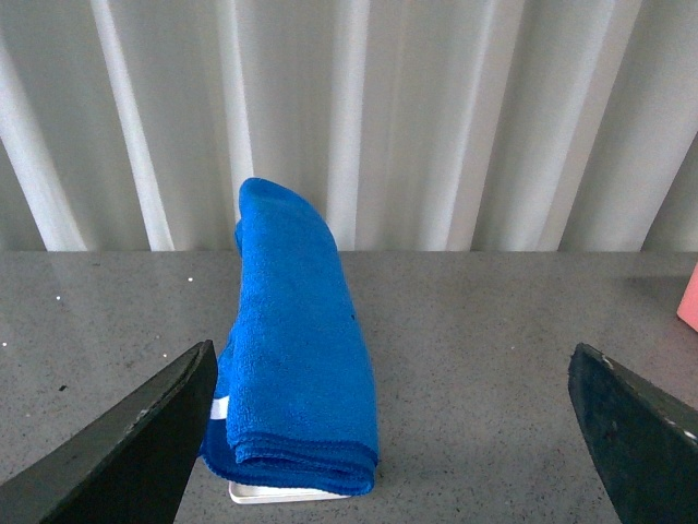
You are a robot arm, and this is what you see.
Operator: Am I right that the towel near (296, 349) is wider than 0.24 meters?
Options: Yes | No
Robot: No
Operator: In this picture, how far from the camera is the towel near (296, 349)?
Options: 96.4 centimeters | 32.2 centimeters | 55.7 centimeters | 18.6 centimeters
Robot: 32.2 centimeters
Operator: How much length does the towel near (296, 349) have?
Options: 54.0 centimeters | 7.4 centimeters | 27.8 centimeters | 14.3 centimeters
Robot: 27.8 centimeters
